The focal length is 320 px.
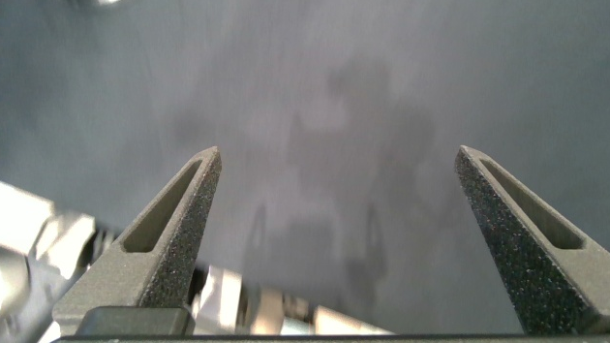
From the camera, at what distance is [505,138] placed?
11.93 inches

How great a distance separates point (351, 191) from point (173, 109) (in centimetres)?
18.9

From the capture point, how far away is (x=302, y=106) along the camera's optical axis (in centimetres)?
30.5

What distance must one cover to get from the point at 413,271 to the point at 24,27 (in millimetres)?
446

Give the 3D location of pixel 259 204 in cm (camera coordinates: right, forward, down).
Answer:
(-4.2, 29.4, 3.1)

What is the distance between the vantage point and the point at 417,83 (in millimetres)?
309

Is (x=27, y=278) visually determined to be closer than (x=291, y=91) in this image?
No

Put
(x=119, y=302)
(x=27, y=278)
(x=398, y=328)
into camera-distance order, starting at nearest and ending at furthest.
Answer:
(x=119, y=302) < (x=398, y=328) < (x=27, y=278)

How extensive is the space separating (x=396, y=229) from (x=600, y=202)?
201 millimetres

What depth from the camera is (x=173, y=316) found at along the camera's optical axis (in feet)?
0.211

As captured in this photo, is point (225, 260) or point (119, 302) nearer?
point (119, 302)

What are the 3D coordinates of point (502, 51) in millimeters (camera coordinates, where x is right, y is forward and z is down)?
(200, 313, -122)

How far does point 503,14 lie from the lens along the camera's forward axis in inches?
12.54

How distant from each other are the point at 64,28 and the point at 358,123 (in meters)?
0.307

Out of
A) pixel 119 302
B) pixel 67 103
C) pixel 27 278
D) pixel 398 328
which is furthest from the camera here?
pixel 27 278

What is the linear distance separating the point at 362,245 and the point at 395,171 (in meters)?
0.076

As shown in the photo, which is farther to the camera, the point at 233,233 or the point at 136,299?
the point at 233,233

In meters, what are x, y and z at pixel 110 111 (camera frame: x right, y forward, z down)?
(-0.187, 0.304, -0.058)

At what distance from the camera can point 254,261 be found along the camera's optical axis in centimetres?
28.8

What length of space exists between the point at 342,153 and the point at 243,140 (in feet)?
0.312

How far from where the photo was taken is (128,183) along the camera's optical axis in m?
0.296

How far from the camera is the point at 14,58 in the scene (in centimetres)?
31.0

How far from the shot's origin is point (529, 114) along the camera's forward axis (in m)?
0.306
